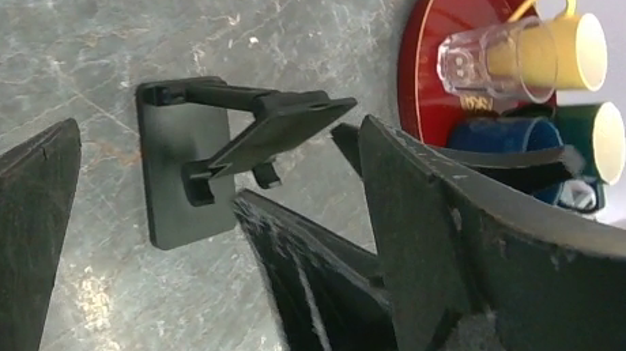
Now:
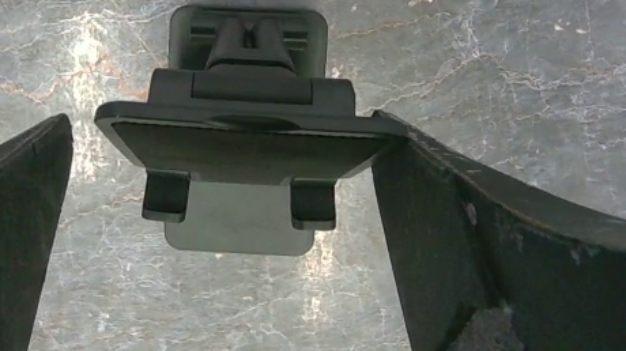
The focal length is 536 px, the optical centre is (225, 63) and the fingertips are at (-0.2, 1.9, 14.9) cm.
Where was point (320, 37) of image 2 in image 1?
[219, 79]
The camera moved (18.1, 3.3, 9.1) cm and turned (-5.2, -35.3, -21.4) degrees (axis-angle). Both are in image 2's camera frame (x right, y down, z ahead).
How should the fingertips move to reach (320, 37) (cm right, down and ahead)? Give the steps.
Match in image 1: (219, 79)
Lens distortion: small
Without the rotation = (219, 79) rotated by (5.2, 35.3, 21.4) degrees = (589, 96)
Shift in x = 589 - 320 = 269 px
Pixels from centre = 589 - 225 = 364 px
Depth = (focal length · move right - pixels from centre · move ahead) / shift = (536 · 18.1 - 364 · 9.1) / 269 = (9701.6 - 3312.4) / 269 = 6389.2 / 269 = 23.8 cm
Right of the camera = (x - centre x) · depth / focal length = (320 - 225) · 23.8 / 536 = 4.2 cm
Down from the camera = (y - centre y) · depth / focal length = (37 - 63) · 23.8 / 536 = -1.2 cm
From the fingertips = (right, down, depth) - fingertips = (4.2, -1.2, 23.8) - (-0.2, 1.9, 14.9) = (4.4, -3.1, 8.9) cm
Would the fingertips close on that exact spot? no
